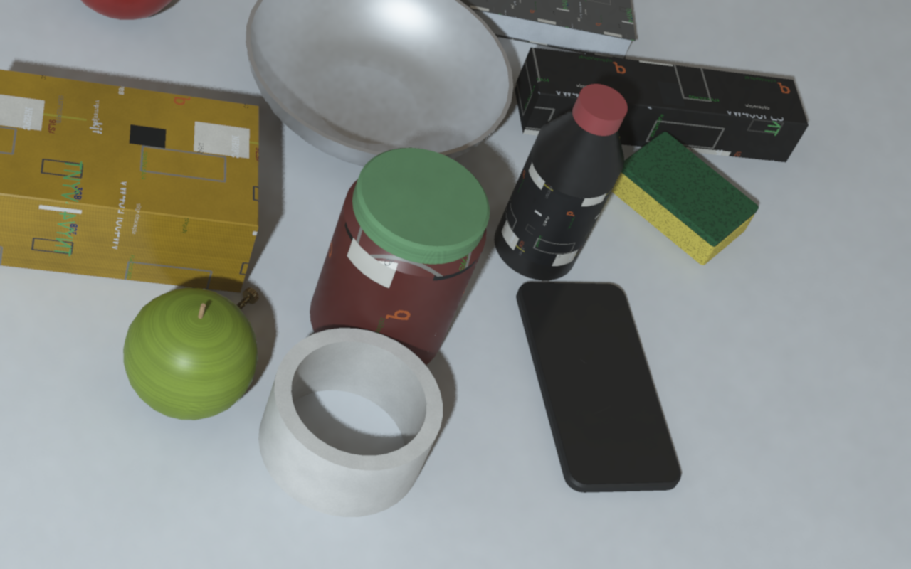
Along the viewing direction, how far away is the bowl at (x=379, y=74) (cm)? About 115.9cm
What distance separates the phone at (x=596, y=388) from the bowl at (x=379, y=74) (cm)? About 28.1cm
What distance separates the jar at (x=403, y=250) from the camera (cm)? About 91.3cm
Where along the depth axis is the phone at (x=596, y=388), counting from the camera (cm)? About 102.9cm
